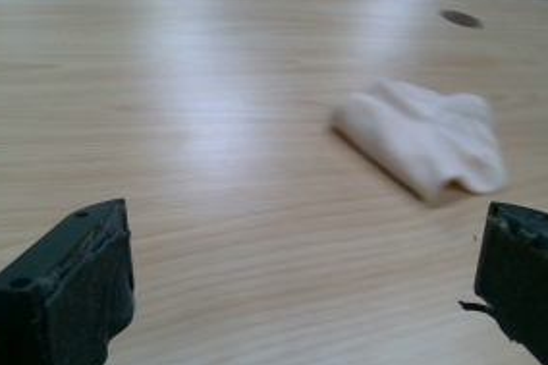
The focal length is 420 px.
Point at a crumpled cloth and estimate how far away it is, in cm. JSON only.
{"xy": [421, 143], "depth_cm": 24.2}
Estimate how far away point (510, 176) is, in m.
0.268
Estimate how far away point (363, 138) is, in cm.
25.2
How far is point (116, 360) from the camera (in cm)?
14.7
